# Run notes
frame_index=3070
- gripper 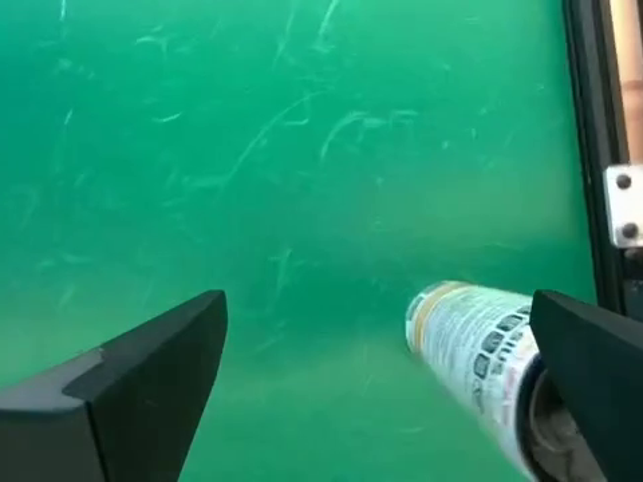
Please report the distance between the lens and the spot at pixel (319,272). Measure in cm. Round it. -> about 29 centimetres
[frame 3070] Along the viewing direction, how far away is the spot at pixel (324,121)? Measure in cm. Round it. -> about 29 centimetres
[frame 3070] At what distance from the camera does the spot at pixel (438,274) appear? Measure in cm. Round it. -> about 29 centimetres
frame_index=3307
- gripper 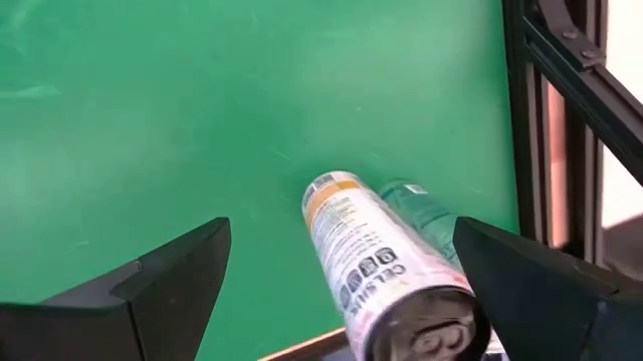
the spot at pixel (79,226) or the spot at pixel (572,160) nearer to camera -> the spot at pixel (79,226)
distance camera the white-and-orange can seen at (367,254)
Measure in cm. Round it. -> about 17 centimetres
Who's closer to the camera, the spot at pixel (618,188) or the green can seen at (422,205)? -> the green can seen at (422,205)
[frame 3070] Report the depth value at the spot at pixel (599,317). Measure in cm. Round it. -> about 8 centimetres
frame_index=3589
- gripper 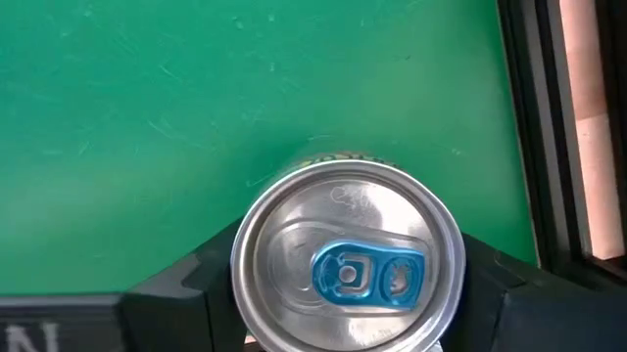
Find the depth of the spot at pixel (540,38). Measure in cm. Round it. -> about 19 centimetres
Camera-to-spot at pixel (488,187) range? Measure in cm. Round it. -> about 22 centimetres
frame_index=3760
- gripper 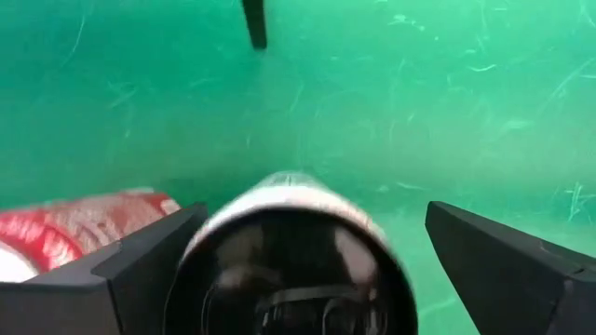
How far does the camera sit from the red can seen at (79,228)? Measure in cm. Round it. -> about 13 centimetres
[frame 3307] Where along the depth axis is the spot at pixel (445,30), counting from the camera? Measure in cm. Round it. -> about 26 centimetres
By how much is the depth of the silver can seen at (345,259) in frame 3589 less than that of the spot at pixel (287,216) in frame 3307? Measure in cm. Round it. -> 21 centimetres
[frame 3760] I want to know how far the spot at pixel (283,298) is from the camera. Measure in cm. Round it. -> about 7 centimetres
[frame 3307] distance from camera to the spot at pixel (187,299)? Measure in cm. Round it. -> about 8 centimetres
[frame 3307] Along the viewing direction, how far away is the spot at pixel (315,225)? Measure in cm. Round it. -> about 23 centimetres
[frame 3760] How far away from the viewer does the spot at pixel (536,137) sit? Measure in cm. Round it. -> about 23 centimetres
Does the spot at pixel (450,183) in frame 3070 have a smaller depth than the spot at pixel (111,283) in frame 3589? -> no
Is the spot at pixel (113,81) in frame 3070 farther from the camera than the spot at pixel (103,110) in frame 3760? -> yes
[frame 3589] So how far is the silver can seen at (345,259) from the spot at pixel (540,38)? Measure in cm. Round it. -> about 20 centimetres
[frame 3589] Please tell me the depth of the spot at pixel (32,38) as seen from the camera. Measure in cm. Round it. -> about 20 centimetres
